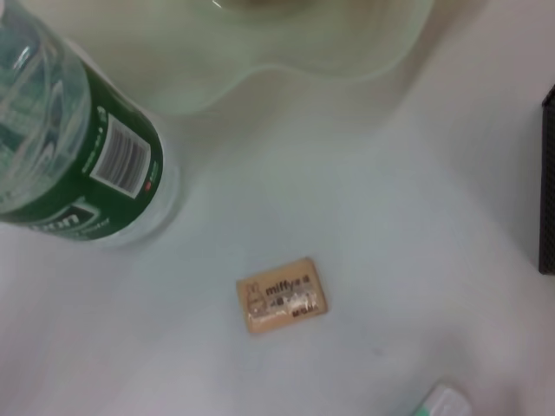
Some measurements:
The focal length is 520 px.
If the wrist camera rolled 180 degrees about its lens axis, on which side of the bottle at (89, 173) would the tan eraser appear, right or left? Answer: left
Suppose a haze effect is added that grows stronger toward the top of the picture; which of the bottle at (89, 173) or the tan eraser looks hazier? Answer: the bottle
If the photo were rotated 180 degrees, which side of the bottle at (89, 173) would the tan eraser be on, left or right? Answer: left
